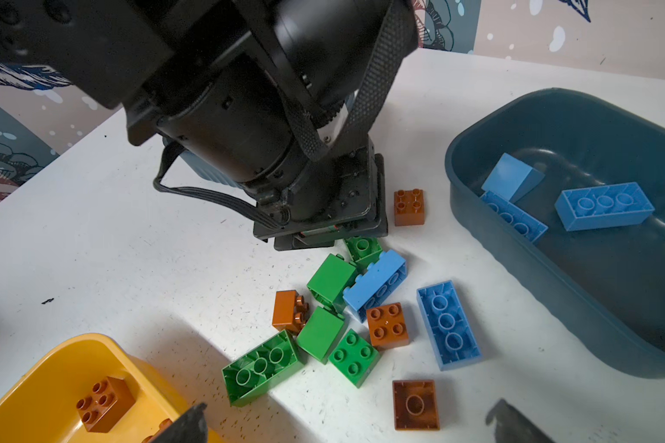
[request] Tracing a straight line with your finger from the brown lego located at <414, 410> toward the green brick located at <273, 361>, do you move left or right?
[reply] left
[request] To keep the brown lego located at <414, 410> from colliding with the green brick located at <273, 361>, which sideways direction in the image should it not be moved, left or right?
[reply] left
